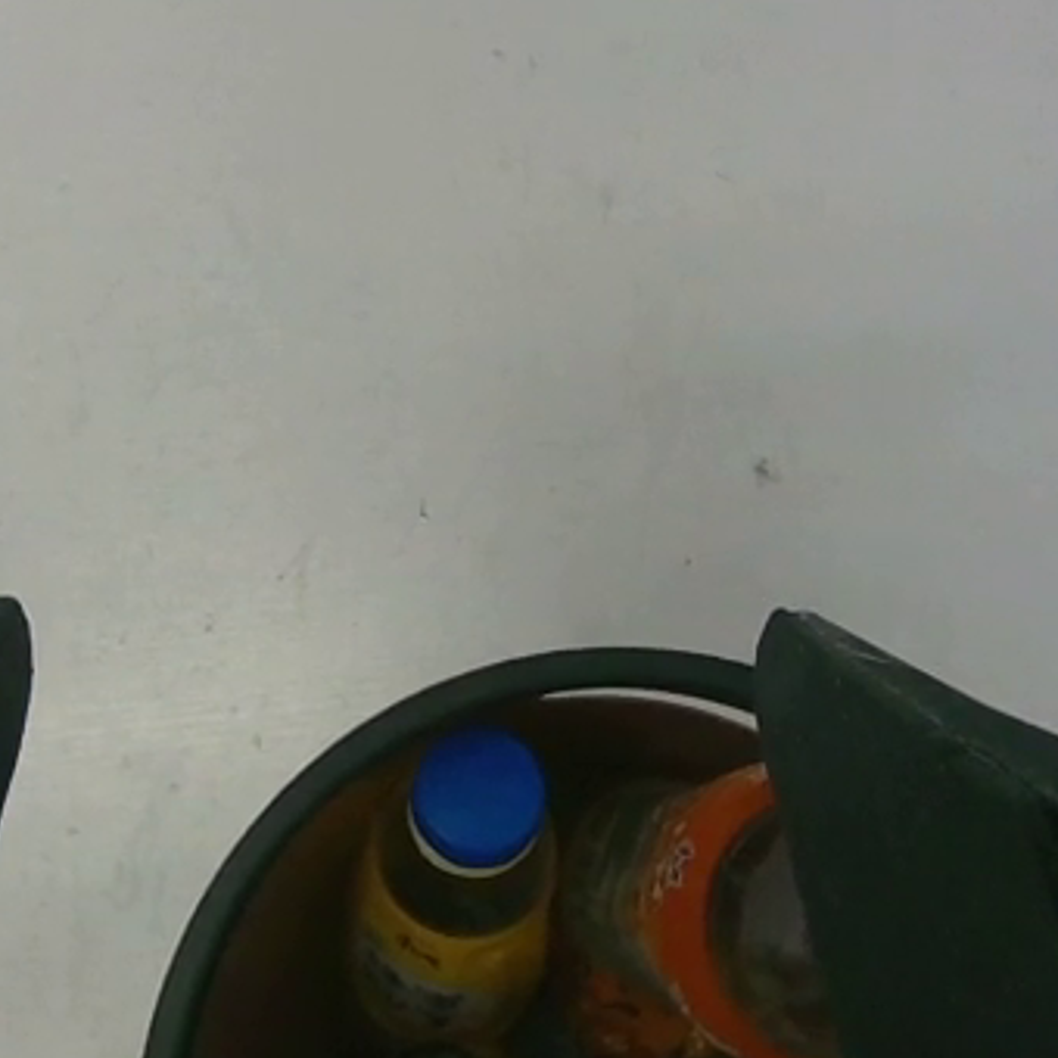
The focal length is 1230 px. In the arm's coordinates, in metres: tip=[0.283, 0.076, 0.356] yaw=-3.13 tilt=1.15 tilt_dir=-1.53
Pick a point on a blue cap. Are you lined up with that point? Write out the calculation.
Blue cap: at (477, 785)
Spot straight below the gripper: (426, 708)
Offset right in the image ≈ 0.011 m
Offset up in the image ≈ -0.014 m
Image right, in the arm's axes = (cos(yaw), sin(yaw)) = (cos(-3.13), sin(-3.13)) = (-1.000, -0.012)
Image up, in the arm's axes = (-sin(yaw), cos(yaw)) = (0.012, -1.000)
Move = offset right × image right + offset up × image up = 0.011 × (-1.000, -0.012) + (-0.014) × (0.012, -1.000) = (-0.011, 0.014) m
Goal = tip + move = (0.283, 0.076) + (-0.011, 0.014) = (0.272, 0.090) m
Distance to move = √((-0.011)² + 0.014²) = 0.018 m
Lined up (within 0.02 m)? 0.018 < 0.02, so yes
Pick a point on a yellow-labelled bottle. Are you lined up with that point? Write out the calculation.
Yellow-labelled bottle: at (458, 866)
Spot straight below the gripper: (426, 708)
Offset right in the image ≈ 0.007 m
Offset up in the image ≈ -0.032 m
Image right, in the arm's axes = (cos(yaw), sin(yaw)) = (cos(-3.13), sin(-3.13)) = (-1.000, -0.012)
Image up, in the arm's axes = (-sin(yaw), cos(yaw)) = (0.012, -1.000)
Move = offset right × image right + offset up × image up = 0.007 × (-1.000, -0.012) + (-0.032) × (0.012, -1.000) = (-0.007, 0.032) m
Goal = tip + move = (0.283, 0.076) + (-0.007, 0.032) = (0.276, 0.108) m
Distance to move = √((-0.007)² + 0.032²) = 0.033 m
Lined up (within 0.02 m)? 0.033 ≥ 0.02, so no
